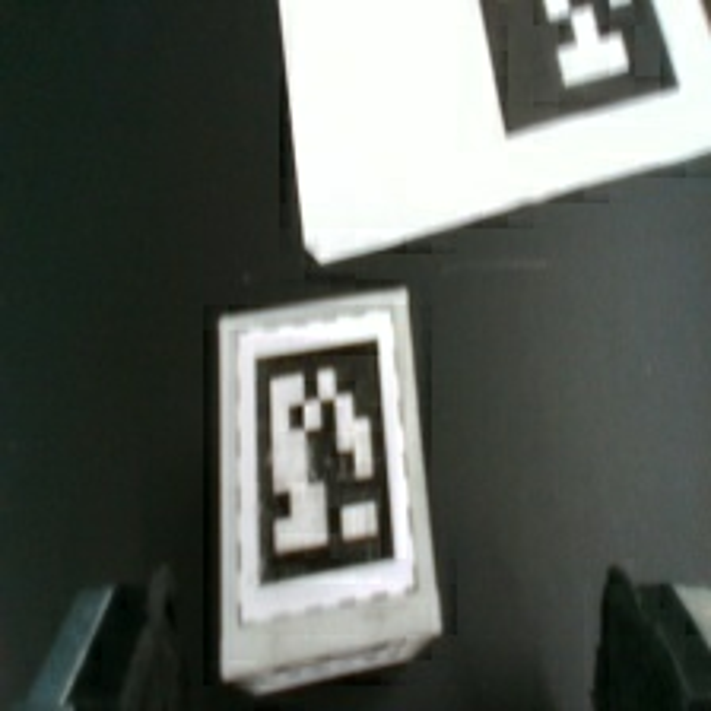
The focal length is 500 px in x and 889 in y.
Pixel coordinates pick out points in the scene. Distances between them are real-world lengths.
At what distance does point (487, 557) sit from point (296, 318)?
0.050 m

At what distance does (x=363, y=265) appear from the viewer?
11.7 cm

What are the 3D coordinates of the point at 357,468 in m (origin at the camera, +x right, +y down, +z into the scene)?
(-0.001, 0.010, 0.075)

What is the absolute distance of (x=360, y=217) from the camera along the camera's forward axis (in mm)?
120

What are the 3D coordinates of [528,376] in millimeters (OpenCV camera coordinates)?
(38, 3, 112)

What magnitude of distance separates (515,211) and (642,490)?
0.045m

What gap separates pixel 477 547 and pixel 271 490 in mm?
48

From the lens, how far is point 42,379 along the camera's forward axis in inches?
4.23

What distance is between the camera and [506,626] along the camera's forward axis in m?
0.099

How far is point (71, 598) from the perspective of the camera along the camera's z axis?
9.7 centimetres

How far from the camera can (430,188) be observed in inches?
4.83

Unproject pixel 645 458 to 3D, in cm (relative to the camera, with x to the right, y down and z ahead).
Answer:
(6.2, 1.3, 10.9)

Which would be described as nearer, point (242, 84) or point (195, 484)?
point (195, 484)

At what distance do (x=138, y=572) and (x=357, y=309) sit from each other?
54 mm

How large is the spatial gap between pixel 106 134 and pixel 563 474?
115 mm

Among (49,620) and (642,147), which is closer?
(49,620)

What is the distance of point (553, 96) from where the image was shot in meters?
0.131

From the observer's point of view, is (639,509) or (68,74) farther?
(68,74)

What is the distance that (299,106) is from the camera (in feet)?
0.417

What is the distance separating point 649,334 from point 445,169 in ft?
0.169

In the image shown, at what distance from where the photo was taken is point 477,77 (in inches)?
5.17
